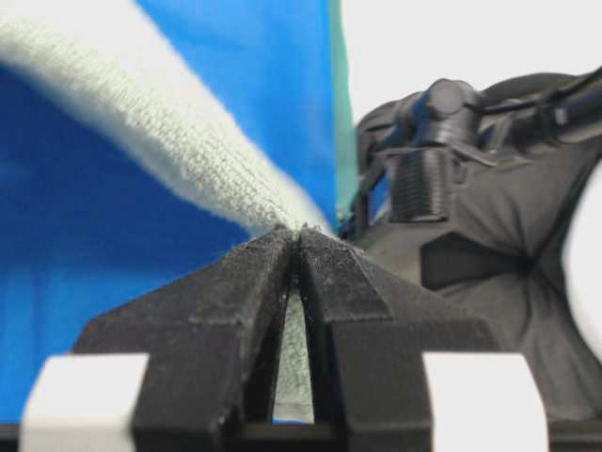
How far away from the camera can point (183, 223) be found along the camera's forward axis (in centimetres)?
44.8

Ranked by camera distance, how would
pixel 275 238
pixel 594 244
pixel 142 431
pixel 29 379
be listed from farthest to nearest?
1. pixel 594 244
2. pixel 29 379
3. pixel 275 238
4. pixel 142 431

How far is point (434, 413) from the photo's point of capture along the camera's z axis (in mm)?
73

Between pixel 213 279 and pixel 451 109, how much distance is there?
26.5 cm

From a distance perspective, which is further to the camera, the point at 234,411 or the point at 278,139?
the point at 278,139

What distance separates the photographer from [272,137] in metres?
0.475

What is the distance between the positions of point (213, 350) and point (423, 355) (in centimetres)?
3.1

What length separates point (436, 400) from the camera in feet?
0.244

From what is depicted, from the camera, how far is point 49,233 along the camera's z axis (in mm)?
427

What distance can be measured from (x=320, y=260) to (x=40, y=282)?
13.72 inches

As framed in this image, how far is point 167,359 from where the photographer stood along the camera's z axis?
0.087m

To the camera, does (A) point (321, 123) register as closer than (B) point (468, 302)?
Yes

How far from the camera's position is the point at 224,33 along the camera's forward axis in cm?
47.9

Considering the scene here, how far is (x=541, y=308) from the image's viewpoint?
2.597 feet

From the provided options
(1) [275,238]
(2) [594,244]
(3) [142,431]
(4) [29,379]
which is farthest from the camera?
(2) [594,244]

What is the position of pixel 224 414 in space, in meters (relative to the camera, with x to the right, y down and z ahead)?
(-0.009, 0.025, 0.078)

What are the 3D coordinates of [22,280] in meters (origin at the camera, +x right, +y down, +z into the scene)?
(-0.188, 0.041, 0.419)

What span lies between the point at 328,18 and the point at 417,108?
0.565 feet

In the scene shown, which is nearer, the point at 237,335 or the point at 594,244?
the point at 237,335

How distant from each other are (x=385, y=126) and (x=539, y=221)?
40.7 centimetres

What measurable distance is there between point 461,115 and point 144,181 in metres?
0.229

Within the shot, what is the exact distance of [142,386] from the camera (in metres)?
0.077

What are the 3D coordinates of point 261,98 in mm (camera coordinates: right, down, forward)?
(-23, -99, 477)
